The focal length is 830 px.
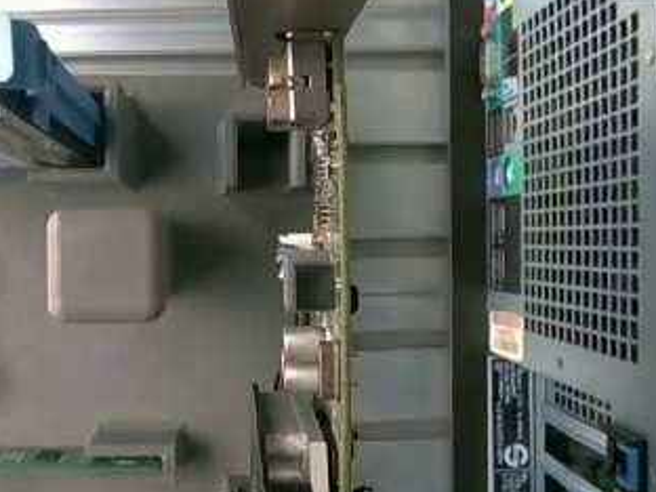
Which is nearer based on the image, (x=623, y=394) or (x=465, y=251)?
(x=623, y=394)

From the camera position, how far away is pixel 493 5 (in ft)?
1.097

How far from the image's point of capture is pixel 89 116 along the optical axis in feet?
0.941

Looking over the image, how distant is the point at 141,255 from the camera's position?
20.4cm

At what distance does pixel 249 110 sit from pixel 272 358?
0.343 feet

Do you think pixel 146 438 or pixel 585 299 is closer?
pixel 585 299

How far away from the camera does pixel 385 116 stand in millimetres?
359

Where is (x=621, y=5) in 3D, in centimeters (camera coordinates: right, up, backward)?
(7.8, 6.4, -23.1)

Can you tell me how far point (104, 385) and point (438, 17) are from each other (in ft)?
0.691

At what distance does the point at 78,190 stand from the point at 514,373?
0.195 meters

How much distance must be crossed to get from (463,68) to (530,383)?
13.2cm

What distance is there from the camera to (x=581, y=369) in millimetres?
259

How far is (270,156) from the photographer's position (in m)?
0.319

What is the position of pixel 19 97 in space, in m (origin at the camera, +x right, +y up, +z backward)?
(-0.077, 0.037, -0.202)

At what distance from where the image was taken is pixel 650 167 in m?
0.216

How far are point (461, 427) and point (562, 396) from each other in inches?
2.83

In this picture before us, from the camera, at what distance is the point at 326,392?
15.0cm

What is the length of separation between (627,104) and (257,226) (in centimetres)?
16.6

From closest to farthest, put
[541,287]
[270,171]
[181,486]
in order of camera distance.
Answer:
[541,287] → [270,171] → [181,486]

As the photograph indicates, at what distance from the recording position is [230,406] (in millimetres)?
346

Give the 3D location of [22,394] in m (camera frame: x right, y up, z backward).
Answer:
(-0.128, -0.062, -0.334)

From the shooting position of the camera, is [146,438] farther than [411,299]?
No

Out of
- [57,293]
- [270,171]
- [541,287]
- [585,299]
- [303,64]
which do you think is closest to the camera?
[303,64]
